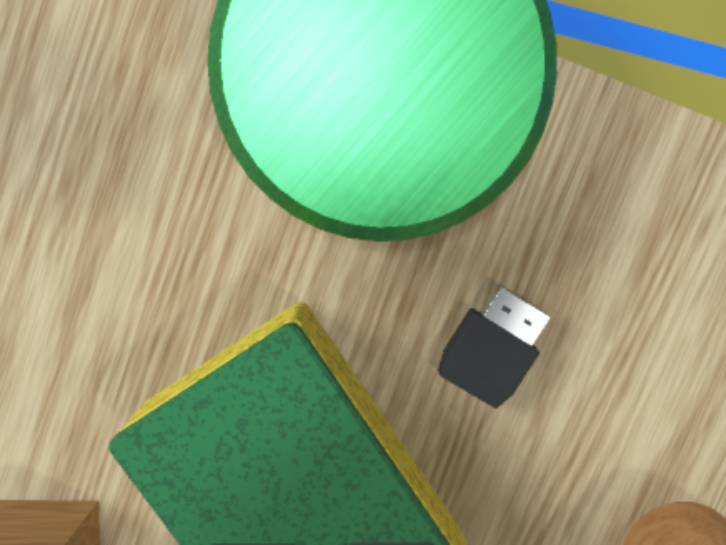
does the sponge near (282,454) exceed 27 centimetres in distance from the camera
no

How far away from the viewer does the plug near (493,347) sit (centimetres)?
22.7 centimetres

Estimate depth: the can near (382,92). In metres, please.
0.191 metres

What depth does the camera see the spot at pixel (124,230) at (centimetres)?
23.2 centimetres

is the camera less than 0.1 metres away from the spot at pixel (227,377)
no

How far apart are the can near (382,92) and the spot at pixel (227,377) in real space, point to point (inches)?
3.2 inches

